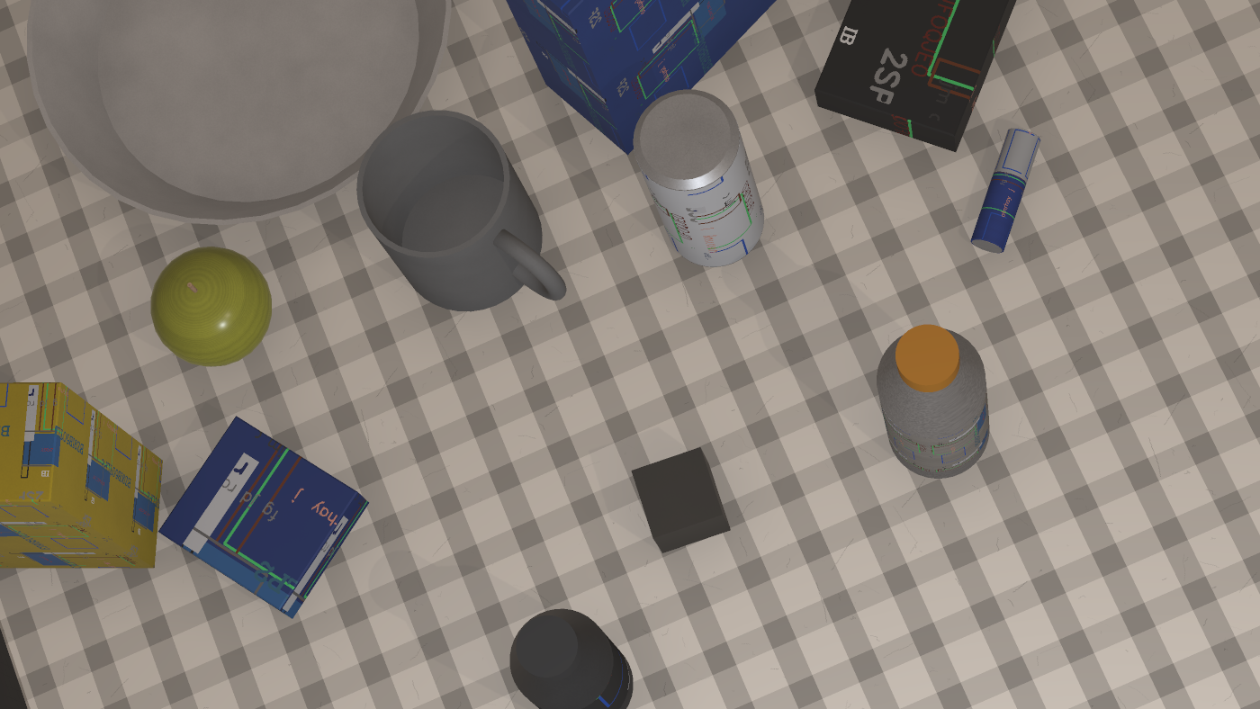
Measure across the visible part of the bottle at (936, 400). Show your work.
True size ≈ 5.2 cm
Edge pixels: (882, 411), (987, 390)
Apparent size = √((987 - 882)² + (411 - 390)²) = 107 px
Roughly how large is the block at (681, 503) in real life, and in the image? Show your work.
True size ≈ 4.6 cm
Edge pixels: (667, 459), (694, 541)
Apparent size = √((694 - 667)² + (541 - 459)²) = 86 px
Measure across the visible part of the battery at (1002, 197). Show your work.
True size ≈ 6.8 cm
Edge pixels: (985, 250), (1025, 130)
Apparent size = √((1025 - 985)² + (250 - 130)²) = 126 px
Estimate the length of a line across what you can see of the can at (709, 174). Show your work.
True size ≈ 5.2 cm
Edge pixels: (651, 193), (749, 163)
Apparent size = √((749 - 651)² + (193 - 163)²) = 102 px
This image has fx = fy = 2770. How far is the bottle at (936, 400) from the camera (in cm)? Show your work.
Depth = focal length · true size / apparent size = 2770 · 5.2 / 107 = 134.6 cm
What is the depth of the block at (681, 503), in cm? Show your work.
Depth = focal length · true size / apparent size = 2770 · 4.6 / 86 = 148.2 cm
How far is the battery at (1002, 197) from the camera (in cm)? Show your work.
Depth = focal length · true size / apparent size = 2770 · 6.8 / 126 = 149.5 cm
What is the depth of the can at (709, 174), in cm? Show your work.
Depth = focal length · true size / apparent size = 2770 · 5.2 / 102 = 141.2 cm
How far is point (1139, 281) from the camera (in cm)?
144.9
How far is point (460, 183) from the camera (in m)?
1.51
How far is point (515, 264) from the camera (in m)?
1.47
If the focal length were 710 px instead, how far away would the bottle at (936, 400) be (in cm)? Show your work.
Depth = focal length · true size / apparent size = 710 · 5.2 / 107 = 34.5 cm
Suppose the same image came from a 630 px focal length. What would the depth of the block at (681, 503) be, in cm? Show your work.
Depth = focal length · true size / apparent size = 630 · 4.6 / 86 = 33.7 cm
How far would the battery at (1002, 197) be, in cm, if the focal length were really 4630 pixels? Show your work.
Depth = focal length · true size / apparent size = 4630 · 6.8 / 126 = 249.9 cm
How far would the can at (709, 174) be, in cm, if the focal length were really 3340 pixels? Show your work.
Depth = focal length · true size / apparent size = 3340 · 5.2 / 102 = 170.3 cm
